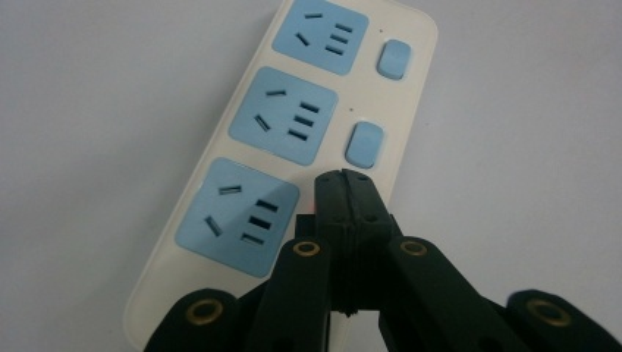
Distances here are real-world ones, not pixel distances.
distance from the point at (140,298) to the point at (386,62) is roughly 13 cm
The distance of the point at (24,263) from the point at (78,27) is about 12 cm.
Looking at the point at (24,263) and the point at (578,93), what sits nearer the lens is the point at (24,263).
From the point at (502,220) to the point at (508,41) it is 10 cm.
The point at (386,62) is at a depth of 13 cm.
